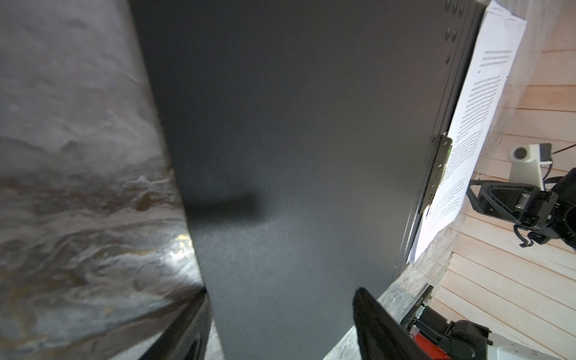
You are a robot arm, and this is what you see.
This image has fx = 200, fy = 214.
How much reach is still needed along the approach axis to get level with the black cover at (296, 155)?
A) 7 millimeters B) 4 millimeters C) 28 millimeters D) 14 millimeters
C) 28 millimeters
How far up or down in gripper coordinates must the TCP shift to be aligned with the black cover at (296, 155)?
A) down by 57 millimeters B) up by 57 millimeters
B) up by 57 millimeters
